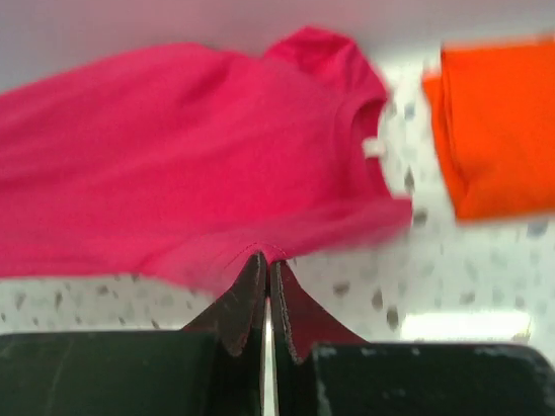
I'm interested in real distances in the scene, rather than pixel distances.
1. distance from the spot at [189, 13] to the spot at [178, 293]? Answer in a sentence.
Measured point to point, the spot at [189, 13] and the spot at [178, 293] are 0.347 metres apart.
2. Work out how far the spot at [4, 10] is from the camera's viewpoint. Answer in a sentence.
Looking through the camera, the spot at [4, 10] is about 0.486 metres away.
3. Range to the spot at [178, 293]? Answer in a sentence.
From the lens, the spot at [178, 293] is about 0.503 metres away.
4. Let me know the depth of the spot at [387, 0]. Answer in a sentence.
The z-distance from the camera to the spot at [387, 0] is 0.470 metres.
